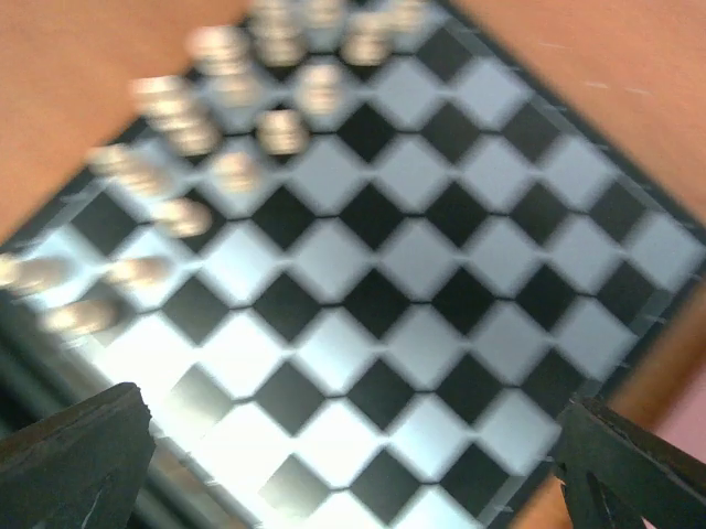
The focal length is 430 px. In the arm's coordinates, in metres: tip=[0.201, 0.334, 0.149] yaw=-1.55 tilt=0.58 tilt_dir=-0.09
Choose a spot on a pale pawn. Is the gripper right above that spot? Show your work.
Pale pawn: pixel (280, 132)
Spot straight below the gripper: (342, 362)
Gap right in the image ~ -0.031 m
Gap up in the image ~ 0.109 m
Image right, in the arm's axes = (cos(yaw), sin(yaw)) = (cos(-1.55), sin(-1.55)) = (0.021, -1.000)
Image up, in the arm's axes = (-sin(yaw), cos(yaw)) = (1.000, 0.021)
Move = gap right * image right + gap up * image up = -0.031 * (0.021, -1.000) + 0.109 * (1.000, 0.021) = (0.108, 0.033) m
Target = tip + move = (0.201, 0.334) + (0.108, 0.033) = (0.309, 0.367) m
Distance to move = sqrt(0.108**2 + 0.033**2) = 0.113 m
Lined up (within 0.02 m)? 0.113 >= 0.02, so no
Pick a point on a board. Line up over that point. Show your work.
Board: pixel (366, 352)
Spot straight below the gripper: (342, 362)
Gap right in the image ~ 0.012 m
Gap up in the image ~ 0.005 m
Image right, in the arm's axes = (cos(yaw), sin(yaw)) = (cos(-1.55), sin(-1.55)) = (0.021, -1.000)
Image up, in the arm's axes = (-sin(yaw), cos(yaw)) = (1.000, 0.021)
Move = gap right * image right + gap up * image up = 0.012 * (0.021, -1.000) + 0.005 * (1.000, 0.021) = (0.005, -0.012) m
Target = tip + move = (0.201, 0.334) + (0.005, -0.012) = (0.206, 0.322) m
Distance to move = sqrt(0.005**2 + (-0.012)**2) = 0.013 m
Lined up before moving (within 0.02 m)? 0.013 < 0.02, so yes
